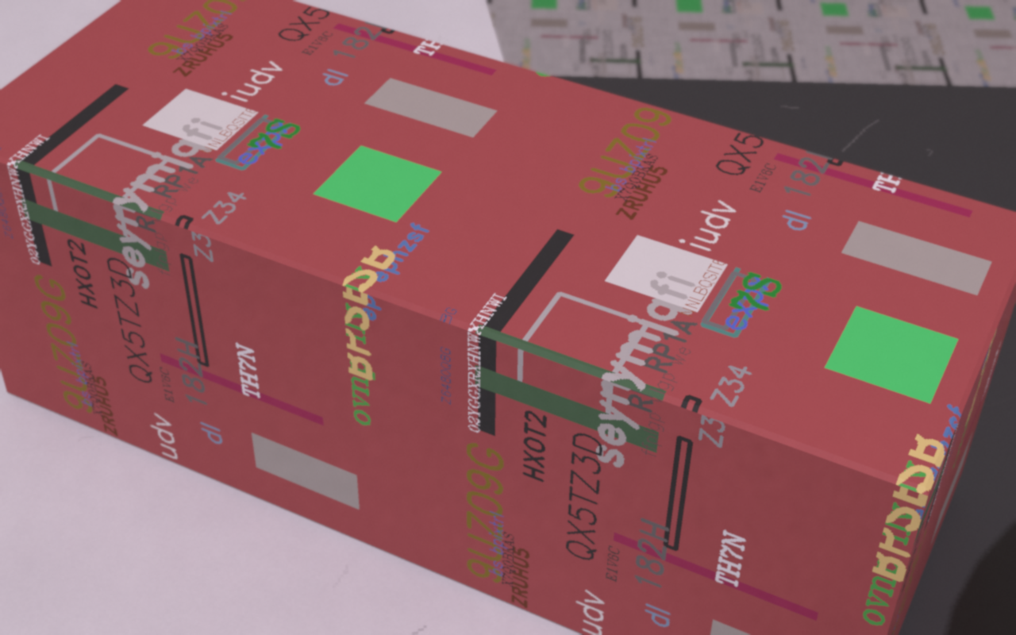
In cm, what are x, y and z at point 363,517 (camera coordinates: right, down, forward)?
(-2.8, 3.9, 30.3)

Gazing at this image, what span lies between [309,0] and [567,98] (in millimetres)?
180

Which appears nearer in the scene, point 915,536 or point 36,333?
point 915,536

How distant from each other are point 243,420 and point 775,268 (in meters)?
0.107

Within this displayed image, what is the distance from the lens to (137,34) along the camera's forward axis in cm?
31.9

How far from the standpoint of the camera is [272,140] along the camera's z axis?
0.293 metres

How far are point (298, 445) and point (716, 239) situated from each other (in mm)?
90

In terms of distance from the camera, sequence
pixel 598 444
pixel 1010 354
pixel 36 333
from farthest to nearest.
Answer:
pixel 1010 354, pixel 36 333, pixel 598 444

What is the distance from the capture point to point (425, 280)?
26.3cm

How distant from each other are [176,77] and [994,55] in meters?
1.897

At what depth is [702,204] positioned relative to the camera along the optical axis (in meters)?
0.280

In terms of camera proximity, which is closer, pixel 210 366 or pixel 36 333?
pixel 210 366

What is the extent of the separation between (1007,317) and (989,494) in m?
0.057

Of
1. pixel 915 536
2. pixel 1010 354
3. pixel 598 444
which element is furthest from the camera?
pixel 1010 354

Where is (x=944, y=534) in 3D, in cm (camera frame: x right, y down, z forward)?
(8.9, 4.4, 31.7)

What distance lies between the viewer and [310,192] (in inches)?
11.06

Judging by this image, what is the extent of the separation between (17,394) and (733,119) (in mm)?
202

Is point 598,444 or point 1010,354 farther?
point 1010,354

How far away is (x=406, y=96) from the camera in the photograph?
304mm

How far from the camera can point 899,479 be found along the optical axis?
232mm

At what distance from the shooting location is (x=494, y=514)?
11.13 inches

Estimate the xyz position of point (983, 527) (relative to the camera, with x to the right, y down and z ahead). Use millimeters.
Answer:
(97, 43, 318)

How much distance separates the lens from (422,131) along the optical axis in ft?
0.969
